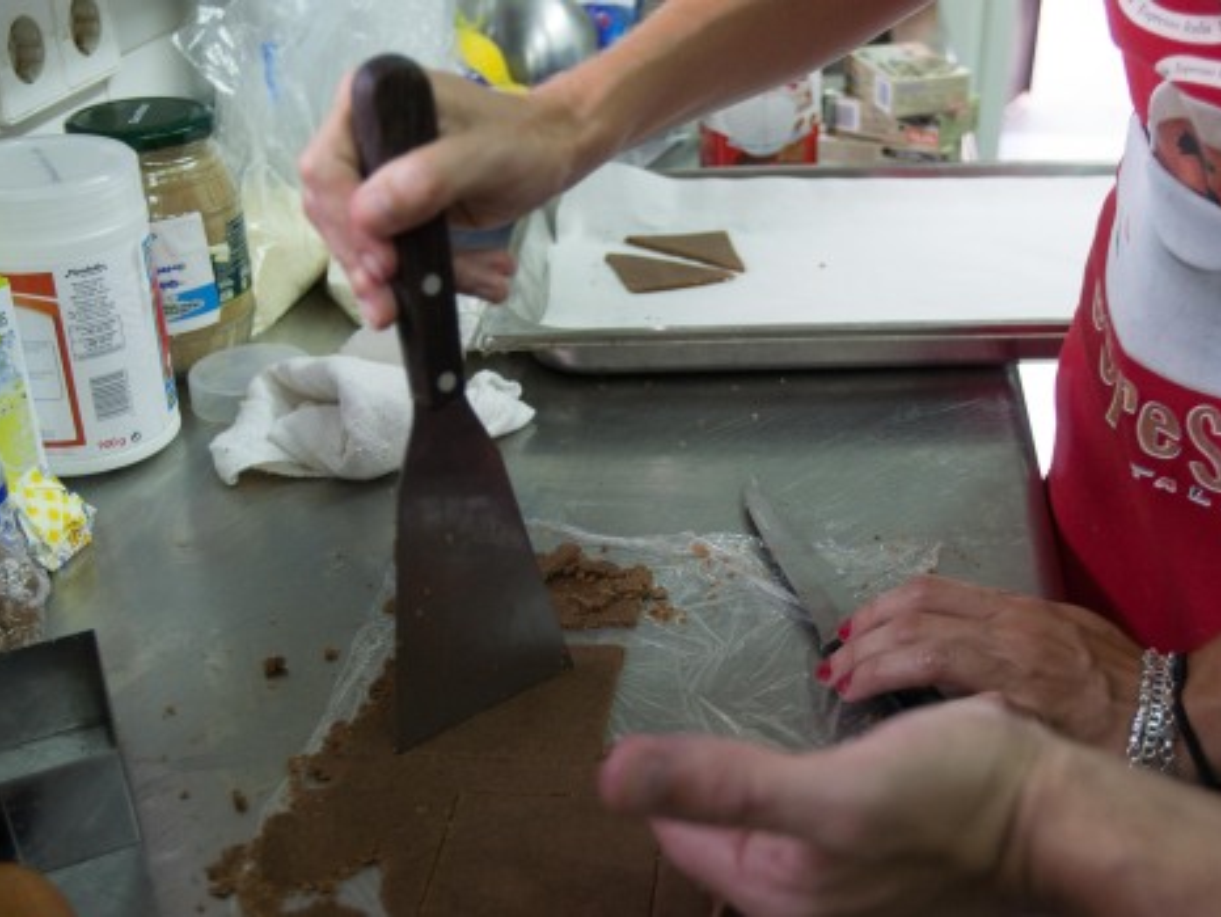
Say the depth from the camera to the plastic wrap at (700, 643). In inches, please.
41.2in
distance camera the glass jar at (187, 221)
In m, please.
1.185m
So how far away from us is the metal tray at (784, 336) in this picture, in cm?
125.4cm
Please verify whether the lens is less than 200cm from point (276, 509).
yes
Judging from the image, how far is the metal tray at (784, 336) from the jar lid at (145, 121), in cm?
36.6cm
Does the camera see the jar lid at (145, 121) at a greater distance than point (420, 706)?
yes
